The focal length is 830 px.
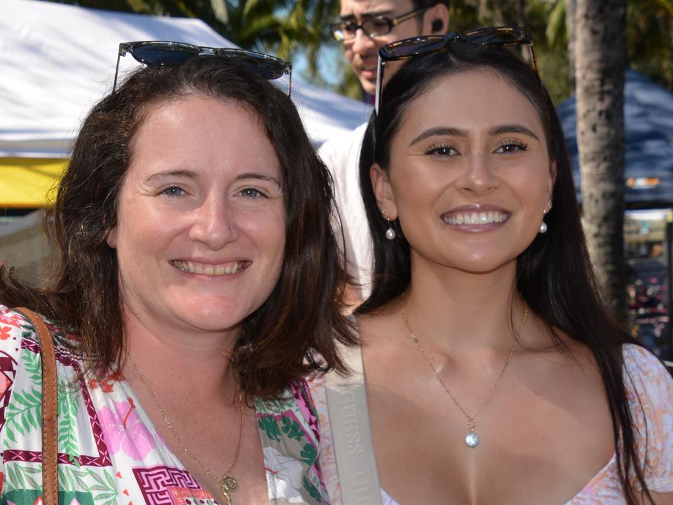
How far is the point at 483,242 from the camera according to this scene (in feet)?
7.77

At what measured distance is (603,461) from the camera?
7.57 ft

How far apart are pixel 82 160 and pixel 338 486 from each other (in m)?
1.09

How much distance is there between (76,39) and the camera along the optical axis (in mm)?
6280

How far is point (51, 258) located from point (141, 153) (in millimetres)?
414

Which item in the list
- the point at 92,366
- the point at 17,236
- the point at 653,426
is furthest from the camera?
the point at 17,236

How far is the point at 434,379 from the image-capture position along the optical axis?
8.28ft

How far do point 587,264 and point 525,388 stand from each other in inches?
20.6

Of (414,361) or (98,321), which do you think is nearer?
(98,321)

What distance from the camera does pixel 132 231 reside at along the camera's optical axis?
75.6 inches

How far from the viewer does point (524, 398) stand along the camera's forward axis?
8.13 feet

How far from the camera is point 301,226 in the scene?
2167mm

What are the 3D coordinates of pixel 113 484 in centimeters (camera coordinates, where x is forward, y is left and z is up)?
(167, 45, -47)

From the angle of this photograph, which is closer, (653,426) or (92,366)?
(92,366)

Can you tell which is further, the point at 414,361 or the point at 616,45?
the point at 616,45

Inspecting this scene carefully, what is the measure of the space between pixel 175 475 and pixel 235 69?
39.3 inches

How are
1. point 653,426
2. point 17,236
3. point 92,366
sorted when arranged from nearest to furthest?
point 92,366 → point 653,426 → point 17,236

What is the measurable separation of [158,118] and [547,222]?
1418 millimetres

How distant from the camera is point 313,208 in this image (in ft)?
7.17

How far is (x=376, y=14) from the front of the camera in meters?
3.61

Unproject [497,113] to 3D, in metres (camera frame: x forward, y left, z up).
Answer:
(2.44, -0.48, 0.41)

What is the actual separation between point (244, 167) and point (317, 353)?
2.30 feet

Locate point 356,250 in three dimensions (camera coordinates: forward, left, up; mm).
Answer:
(3175, -77, 9)
